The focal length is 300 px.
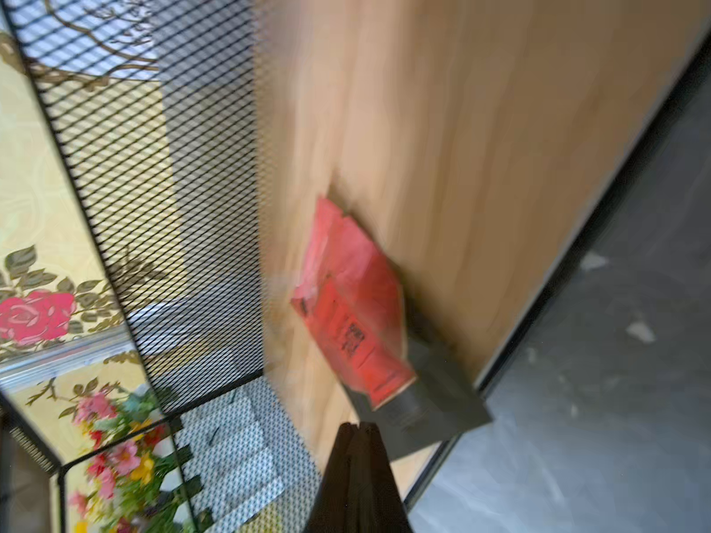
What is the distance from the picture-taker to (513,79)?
2.54 inches

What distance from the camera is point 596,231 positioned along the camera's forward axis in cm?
7.1

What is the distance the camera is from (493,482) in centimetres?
11.5

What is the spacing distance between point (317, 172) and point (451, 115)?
0.218 feet

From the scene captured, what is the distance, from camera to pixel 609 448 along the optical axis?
0.261ft

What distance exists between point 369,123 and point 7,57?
46.1cm

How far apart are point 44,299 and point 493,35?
2.250 ft

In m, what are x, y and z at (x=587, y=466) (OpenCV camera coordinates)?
(0.066, 0.053, 0.085)

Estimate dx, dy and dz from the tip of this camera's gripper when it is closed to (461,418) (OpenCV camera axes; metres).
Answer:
(0.036, -0.004, 0.005)

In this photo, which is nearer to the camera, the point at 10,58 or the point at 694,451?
the point at 694,451

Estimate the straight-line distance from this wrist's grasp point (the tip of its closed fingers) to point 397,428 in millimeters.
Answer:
34

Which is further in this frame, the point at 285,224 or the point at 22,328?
the point at 22,328

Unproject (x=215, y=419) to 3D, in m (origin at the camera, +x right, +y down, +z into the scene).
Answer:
(-0.192, 0.196, 0.406)

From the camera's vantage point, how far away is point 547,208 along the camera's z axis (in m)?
0.066

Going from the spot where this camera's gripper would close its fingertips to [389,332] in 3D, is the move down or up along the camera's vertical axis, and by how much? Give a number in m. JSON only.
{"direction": "up", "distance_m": 0.028}

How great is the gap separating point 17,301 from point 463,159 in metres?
0.678

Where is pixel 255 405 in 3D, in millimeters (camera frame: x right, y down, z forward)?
(-142, 184, 421)

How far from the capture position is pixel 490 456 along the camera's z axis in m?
0.112

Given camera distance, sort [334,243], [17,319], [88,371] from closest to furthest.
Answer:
[334,243] < [17,319] < [88,371]

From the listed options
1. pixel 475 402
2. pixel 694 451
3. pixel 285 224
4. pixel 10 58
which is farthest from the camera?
pixel 10 58

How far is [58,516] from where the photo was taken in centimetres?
17.4

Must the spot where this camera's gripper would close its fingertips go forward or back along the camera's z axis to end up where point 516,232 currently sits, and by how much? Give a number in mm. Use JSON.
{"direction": "back", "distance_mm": 23}

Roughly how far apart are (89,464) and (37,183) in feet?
1.114

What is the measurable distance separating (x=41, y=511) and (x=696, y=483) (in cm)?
28.1

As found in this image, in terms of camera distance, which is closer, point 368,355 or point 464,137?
point 464,137

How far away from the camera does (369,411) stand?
0.136 meters

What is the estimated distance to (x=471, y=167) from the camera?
76 mm
